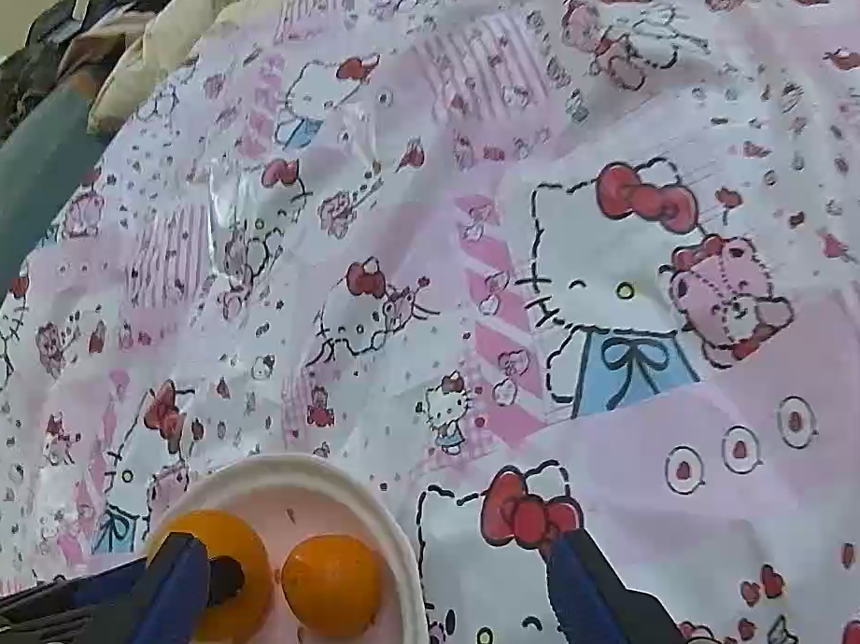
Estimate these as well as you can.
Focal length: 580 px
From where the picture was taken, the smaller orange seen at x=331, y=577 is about 22.5 cm away.
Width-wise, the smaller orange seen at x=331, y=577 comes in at 4.2 cm.
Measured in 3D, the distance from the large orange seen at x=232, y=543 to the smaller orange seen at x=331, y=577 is 4.8 cm.
